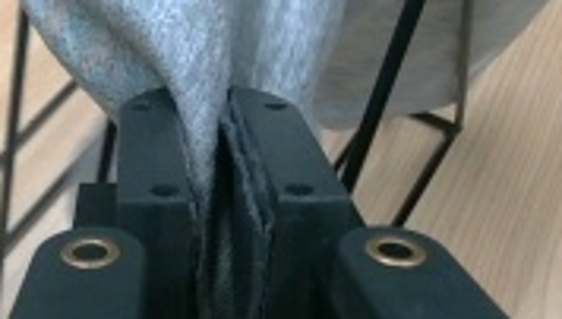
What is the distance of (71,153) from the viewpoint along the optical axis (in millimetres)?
293

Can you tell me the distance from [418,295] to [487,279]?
0.697ft

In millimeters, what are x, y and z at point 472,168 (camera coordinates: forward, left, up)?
(300, -76, -4)

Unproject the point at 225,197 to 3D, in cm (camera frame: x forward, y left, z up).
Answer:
(10.1, 0.8, -0.6)

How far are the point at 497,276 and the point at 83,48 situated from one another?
20.2 centimetres

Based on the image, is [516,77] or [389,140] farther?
[516,77]

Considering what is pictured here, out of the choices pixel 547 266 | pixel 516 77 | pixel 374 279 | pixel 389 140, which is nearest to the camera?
pixel 374 279

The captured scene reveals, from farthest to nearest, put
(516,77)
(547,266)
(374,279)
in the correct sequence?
(516,77) > (547,266) > (374,279)

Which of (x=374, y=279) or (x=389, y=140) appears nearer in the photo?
(x=374, y=279)

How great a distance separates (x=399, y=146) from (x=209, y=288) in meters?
0.214

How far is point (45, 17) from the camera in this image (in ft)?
0.394

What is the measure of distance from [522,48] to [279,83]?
244 mm

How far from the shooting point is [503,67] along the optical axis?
333mm

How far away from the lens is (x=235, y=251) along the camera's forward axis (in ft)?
0.321

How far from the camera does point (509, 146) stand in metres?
0.308

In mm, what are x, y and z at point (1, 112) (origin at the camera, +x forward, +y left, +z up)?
(303, 130, 22)

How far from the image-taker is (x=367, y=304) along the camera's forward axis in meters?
0.070

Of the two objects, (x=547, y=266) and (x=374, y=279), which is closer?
(x=374, y=279)

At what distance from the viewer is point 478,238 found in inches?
11.10

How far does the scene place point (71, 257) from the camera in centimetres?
7.1

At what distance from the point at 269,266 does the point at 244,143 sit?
0.069 ft

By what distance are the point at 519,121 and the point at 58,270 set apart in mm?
278

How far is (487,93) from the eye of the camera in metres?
0.325
